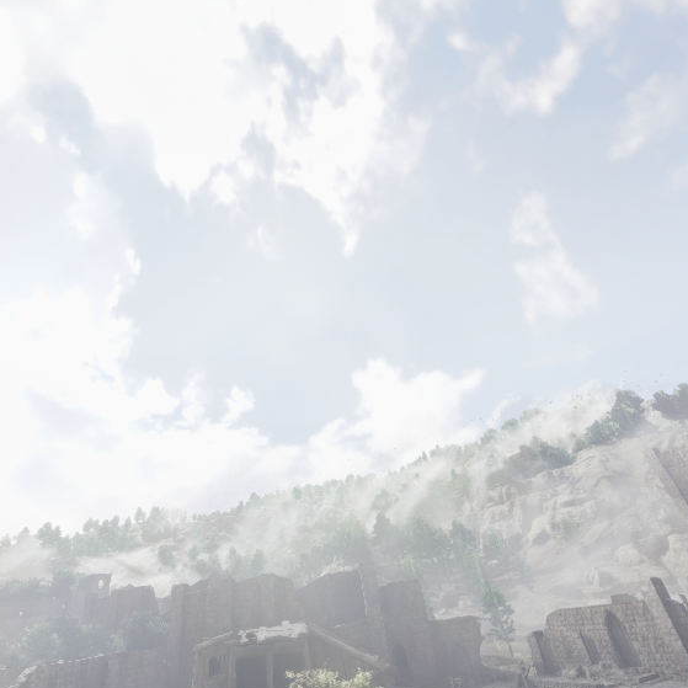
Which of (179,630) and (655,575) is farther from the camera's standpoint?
(655,575)

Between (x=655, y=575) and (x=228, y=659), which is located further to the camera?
(x=655, y=575)

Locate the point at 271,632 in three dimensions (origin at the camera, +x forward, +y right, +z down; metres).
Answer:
(25.70, -4.92, 18.95)

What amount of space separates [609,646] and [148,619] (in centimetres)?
5152

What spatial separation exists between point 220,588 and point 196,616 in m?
3.26

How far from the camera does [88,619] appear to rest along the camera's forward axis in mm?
59133

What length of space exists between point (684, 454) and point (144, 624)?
7035 cm

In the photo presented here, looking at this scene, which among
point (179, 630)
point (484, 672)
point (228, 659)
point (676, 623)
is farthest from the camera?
point (484, 672)

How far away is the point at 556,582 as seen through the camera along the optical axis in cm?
7890

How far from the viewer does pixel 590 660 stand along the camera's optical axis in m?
36.6

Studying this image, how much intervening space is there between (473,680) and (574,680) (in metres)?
14.1

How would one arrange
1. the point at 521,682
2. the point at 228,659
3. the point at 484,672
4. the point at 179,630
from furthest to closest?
1. the point at 484,672
2. the point at 521,682
3. the point at 179,630
4. the point at 228,659

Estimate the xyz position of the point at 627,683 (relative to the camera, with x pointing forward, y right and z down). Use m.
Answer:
(31.89, 21.71, 26.39)

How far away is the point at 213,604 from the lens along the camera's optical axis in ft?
126

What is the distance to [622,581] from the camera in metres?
67.1

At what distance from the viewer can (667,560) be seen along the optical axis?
2529 inches

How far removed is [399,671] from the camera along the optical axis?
49.6 m

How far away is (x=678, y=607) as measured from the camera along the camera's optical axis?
3175cm

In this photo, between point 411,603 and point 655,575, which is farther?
point 655,575

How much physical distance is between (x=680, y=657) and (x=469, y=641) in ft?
73.0

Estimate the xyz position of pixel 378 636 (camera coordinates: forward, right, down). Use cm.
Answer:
(3582, 287, 2647)

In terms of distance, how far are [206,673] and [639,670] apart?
1353 inches

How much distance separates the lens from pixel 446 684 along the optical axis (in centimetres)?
4497
